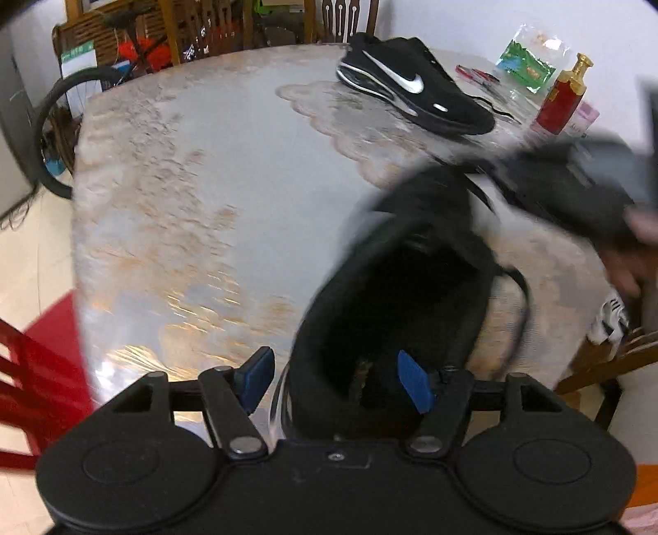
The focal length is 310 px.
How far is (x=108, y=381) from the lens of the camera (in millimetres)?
177

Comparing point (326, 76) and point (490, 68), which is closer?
point (326, 76)

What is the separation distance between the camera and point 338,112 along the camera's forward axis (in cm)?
40.6

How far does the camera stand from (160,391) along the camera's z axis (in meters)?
0.077

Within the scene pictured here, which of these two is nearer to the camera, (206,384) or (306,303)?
(206,384)

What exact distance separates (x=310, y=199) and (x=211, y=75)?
388 millimetres

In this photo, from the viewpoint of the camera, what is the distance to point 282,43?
4.233ft

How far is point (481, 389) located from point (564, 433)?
3.7 centimetres

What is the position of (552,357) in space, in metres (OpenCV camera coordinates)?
(0.219, 0.078, 0.249)

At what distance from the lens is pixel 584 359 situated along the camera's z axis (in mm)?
672

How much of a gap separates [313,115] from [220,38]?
115.4 centimetres

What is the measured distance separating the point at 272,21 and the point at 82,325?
5.767 feet

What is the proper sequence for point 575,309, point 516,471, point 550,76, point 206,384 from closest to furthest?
point 516,471 < point 206,384 < point 575,309 < point 550,76

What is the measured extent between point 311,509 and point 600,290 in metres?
0.469

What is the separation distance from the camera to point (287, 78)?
454 mm

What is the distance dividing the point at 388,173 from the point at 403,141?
0.085 metres

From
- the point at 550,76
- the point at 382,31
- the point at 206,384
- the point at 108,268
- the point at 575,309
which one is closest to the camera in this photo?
the point at 206,384

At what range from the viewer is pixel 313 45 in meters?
0.588

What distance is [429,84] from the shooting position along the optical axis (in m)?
0.374

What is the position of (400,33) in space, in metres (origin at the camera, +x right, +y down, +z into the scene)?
(0.314, -1.215, 1.118)

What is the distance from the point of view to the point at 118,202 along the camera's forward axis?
0.264 metres

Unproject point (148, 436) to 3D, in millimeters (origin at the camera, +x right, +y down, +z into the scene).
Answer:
(-44, 36, 54)

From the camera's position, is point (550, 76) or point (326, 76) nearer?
point (326, 76)
